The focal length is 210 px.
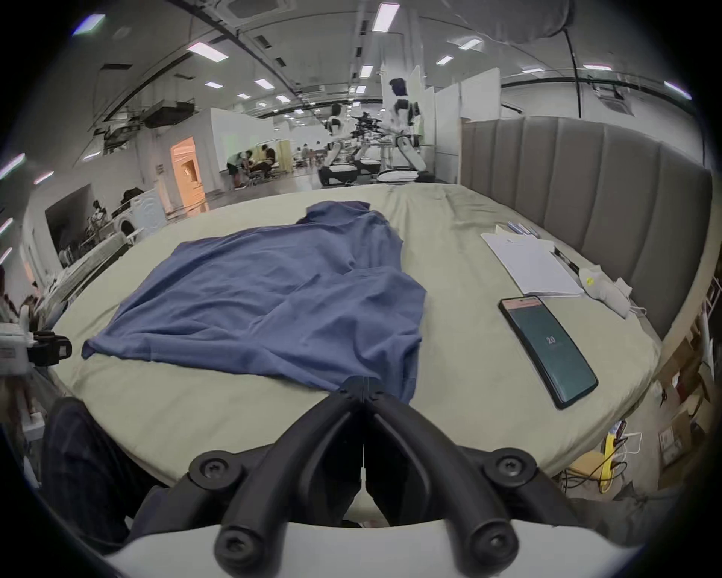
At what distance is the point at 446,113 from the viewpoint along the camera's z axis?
2639 mm

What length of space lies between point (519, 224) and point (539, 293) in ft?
1.127

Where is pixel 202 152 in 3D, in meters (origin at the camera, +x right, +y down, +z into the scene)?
(-5.318, -4.566, 4.892)

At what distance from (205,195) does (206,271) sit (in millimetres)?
8252

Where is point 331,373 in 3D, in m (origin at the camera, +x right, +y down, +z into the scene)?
(-0.028, 0.078, 0.189)

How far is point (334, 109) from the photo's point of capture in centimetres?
297.6

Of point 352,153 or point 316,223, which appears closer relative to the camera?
point 316,223

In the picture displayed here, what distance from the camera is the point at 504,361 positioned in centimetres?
18.6

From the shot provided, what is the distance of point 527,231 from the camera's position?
440mm

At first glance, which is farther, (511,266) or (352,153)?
(352,153)

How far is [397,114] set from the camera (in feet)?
6.121

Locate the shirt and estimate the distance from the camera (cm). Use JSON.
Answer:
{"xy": [274, 296], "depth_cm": 28.7}

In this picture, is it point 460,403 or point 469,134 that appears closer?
point 460,403

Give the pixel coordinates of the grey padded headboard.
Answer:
(585, 196)

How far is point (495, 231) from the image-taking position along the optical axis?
0.437 meters

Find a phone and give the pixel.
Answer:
[548,347]

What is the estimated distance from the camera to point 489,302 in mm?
259

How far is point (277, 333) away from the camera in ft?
0.756

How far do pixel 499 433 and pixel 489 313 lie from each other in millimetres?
153

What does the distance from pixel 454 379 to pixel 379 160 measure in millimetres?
5561
